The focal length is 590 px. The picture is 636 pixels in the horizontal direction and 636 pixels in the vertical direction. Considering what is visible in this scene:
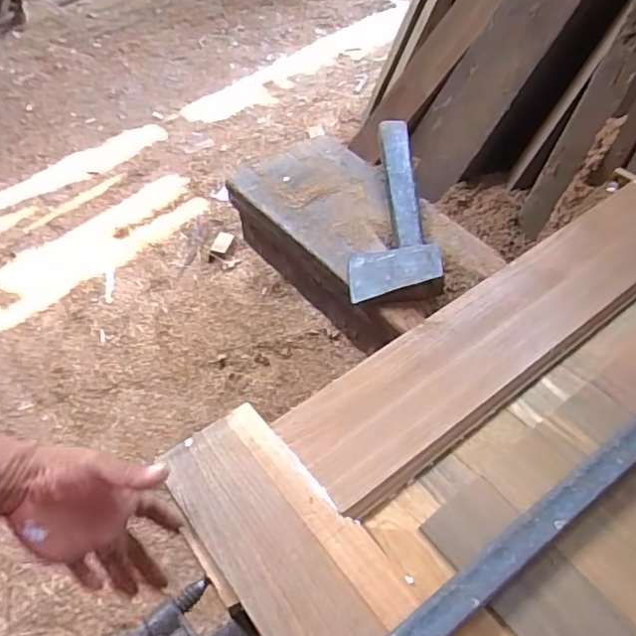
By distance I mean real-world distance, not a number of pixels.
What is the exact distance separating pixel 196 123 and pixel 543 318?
1944 millimetres

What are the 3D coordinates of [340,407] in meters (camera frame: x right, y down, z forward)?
(0.021, 0.086, 0.570)

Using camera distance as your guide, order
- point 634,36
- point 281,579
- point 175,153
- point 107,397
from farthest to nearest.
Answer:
point 175,153, point 107,397, point 634,36, point 281,579

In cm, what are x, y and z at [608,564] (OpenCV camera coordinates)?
(23.2, 19.7, 47.6)

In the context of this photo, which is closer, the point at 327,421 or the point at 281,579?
the point at 281,579

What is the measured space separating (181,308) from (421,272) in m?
1.145

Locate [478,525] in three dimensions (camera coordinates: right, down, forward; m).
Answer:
(0.134, 0.173, 0.497)

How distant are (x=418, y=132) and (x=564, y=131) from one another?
47.3 cm

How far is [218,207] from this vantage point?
1.961m

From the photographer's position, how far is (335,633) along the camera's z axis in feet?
1.470

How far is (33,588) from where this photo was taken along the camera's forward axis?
4.026ft

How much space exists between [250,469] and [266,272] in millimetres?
1236

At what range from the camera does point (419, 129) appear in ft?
5.633

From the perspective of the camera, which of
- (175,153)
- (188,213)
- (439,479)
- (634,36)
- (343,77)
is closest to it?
(439,479)

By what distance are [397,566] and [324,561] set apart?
59 mm

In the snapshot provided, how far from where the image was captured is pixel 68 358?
159.8 cm

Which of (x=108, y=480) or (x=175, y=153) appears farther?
(x=175, y=153)

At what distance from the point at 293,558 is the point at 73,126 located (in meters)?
2.229

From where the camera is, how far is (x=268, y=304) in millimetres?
1663

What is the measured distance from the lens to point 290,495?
0.519 m

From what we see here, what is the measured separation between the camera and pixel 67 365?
62.36 inches

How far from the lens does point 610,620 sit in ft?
1.478

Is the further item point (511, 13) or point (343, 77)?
point (343, 77)
